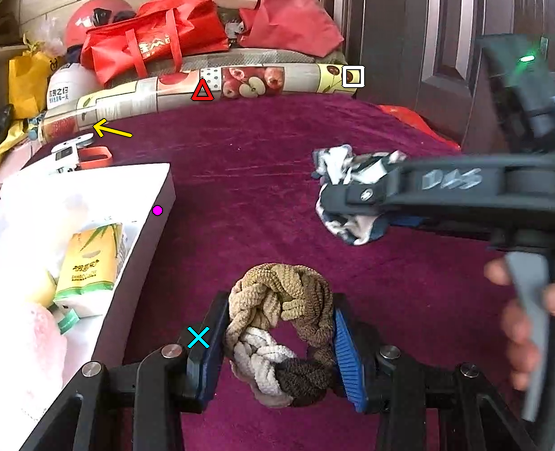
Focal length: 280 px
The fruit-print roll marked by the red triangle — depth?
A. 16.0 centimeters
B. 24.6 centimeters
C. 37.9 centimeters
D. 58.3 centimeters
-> D.
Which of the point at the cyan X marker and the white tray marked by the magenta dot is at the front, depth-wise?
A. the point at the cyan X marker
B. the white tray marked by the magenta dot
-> A.
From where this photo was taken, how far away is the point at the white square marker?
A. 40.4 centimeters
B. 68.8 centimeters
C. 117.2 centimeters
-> B.
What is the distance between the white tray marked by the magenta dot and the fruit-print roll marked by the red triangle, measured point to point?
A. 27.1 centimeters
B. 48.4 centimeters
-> B.
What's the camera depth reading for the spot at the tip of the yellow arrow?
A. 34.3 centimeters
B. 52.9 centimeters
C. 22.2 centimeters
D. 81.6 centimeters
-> B.
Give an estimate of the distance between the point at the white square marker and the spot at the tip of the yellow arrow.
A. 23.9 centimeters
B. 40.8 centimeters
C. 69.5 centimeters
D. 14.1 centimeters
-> C.
